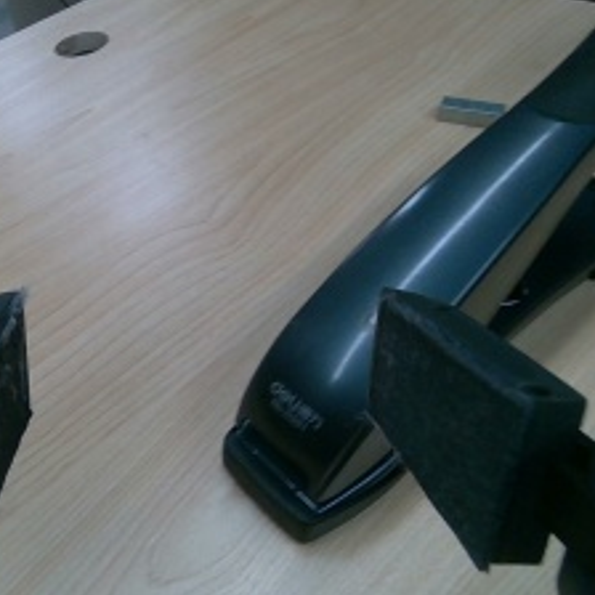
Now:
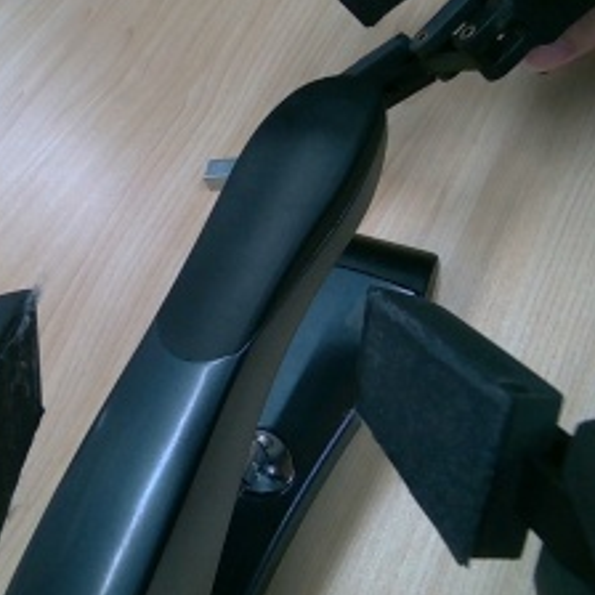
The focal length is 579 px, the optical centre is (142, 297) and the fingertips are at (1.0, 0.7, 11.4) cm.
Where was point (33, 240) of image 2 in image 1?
[257, 118]
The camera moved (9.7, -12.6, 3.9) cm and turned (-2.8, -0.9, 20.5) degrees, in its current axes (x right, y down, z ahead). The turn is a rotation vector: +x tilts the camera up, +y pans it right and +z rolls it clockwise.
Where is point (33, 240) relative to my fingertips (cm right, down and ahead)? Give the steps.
In image 1: (257, 118)
Lens distortion: small
Corrected for the turn = (257, 118) rotated by (2.8, 0.9, -20.5) degrees = (192, 55)
Parallax in y = 55 - 240 = -185 px
Pixels from centre = 55 - 297 = -242 px
Depth = (focal length * move down - pixels from centre * move ahead) / parallax = (579 * (-12.6) - (-242) * 3.9) / (-185) = (-7295.4 - (-943.8)) / (-185) = -6351.6 / (-185) = 34.3 cm
Right of the camera = (x - centre x) * depth / focal length = (33 - 142) * 34.3 / 579 = -6.5 cm
Down from the camera = (y - centre y) * depth / focal length = (240 - 297) * 34.3 / 579 = -3.4 cm
From the fingertips = (right, down, depth) - fingertips = (-6.5, -3.4, 34.3) - (1.0, 0.7, 11.4) = (-7.5, -4.1, 22.9) cm
Would closing now pinch that exact spot? no
